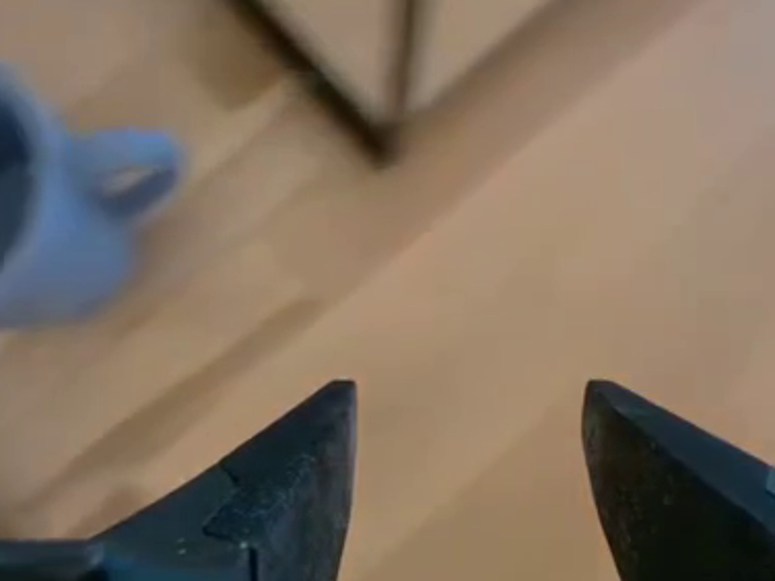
The gripper-frame move from the fingertips to the handle is 11 centimetres to the left, 2 centimetres up and 13 centimetres forward.
